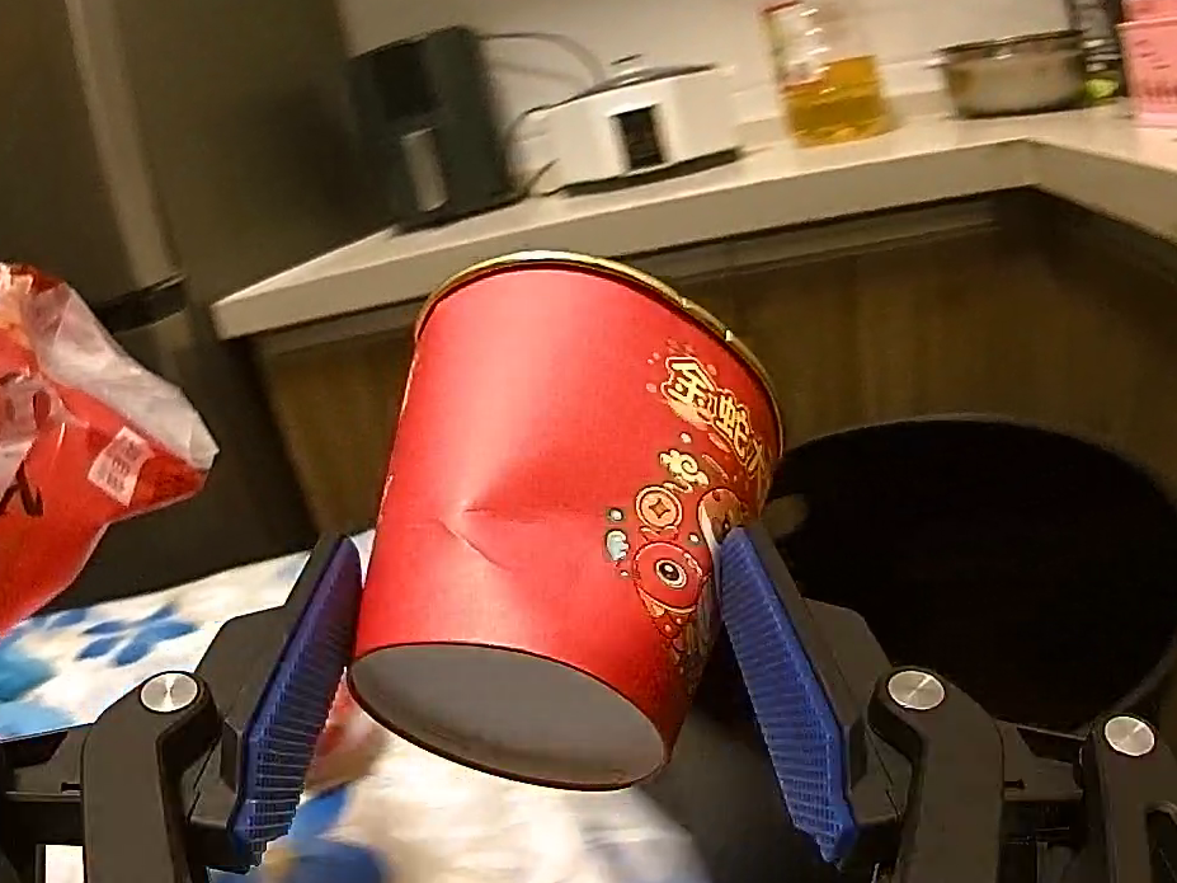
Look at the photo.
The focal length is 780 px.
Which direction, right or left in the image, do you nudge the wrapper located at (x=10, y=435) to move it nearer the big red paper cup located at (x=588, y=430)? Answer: Right.
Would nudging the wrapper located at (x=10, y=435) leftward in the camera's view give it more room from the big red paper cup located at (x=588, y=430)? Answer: Yes.
